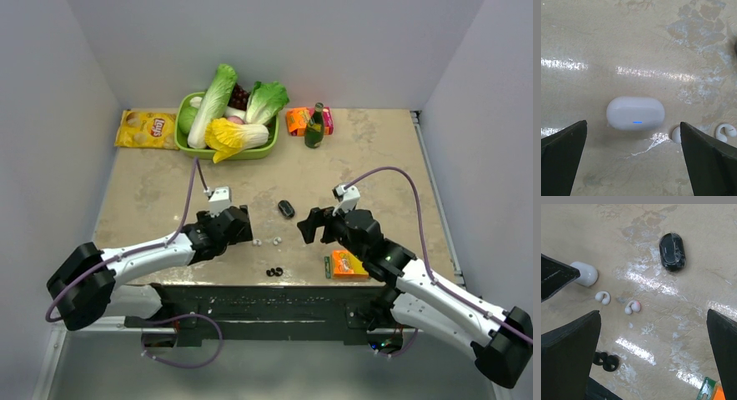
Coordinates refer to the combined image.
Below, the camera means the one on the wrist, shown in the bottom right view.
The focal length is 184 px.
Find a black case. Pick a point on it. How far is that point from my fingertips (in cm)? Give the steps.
Where the fingertips would meet: pixel (653, 314), depth ≈ 14.9 cm
Black case: pixel (672, 252), depth ≈ 28.5 cm
Forward = object depth - fingertip depth = 28.5 - 14.9 = 13.6 cm
Right of the fingertips ≈ 2.9 cm
Down from the fingertips ≈ -8.0 cm
Straight-line distance = sqrt(forward^2 + right^2 + down^2) = sqrt(13.6^2 + 2.9^2 + (-8.0)^2) = 16.0 cm
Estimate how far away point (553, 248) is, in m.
0.412
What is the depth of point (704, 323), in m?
0.269
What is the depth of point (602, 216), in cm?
38.6
